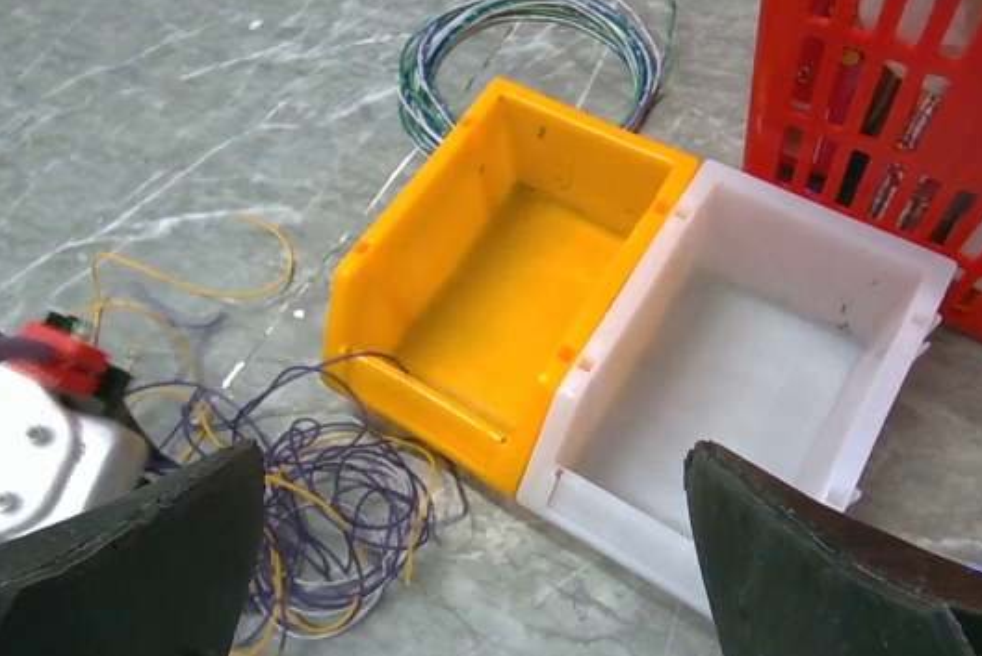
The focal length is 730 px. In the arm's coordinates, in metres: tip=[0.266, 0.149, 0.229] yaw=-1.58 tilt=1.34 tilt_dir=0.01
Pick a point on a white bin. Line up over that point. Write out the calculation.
White bin: pixel (765, 372)
Spot straight below the gripper: (545, 614)
Gap right in the picture: about 0.119 m
Gap up in the picture: about 0.119 m
Picture right, in the arm's axes = (cos(yaw), sin(yaw)) = (cos(-1.58), sin(-1.58)) = (-0.009, -1.000)
Picture up, in the arm's axes = (-sin(yaw), cos(yaw)) = (1.000, -0.009)
Move = gap right * picture right + gap up * picture up = 0.119 * (-0.009, -1.000) + 0.119 * (1.000, -0.009) = (0.118, -0.120) m
Target = tip + move = (0.266, 0.149) + (0.118, -0.120) = (0.384, 0.029) m
Length of the move = sqrt(0.118^2 + (-0.120)^2) = 0.168 m
Already lined up (within 0.02 m)? 0.168 >= 0.02, so no
